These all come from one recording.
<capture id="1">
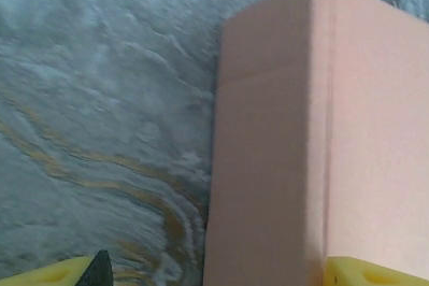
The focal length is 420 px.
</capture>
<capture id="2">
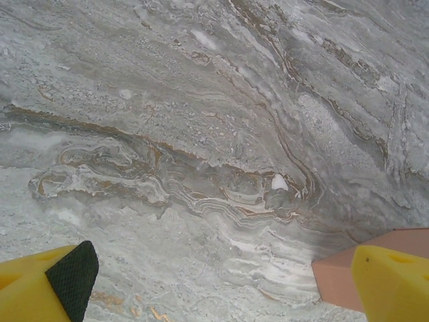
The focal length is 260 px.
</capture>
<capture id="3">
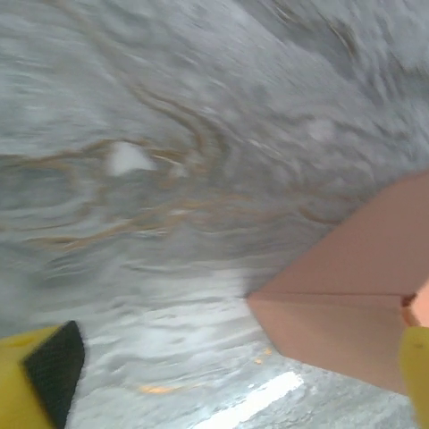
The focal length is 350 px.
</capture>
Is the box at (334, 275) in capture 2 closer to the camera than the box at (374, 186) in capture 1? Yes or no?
no

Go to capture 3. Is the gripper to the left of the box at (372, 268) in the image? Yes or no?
yes

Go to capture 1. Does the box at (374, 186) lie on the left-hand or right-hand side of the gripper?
right

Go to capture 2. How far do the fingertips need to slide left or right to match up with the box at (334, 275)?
10.9 centimeters to the right

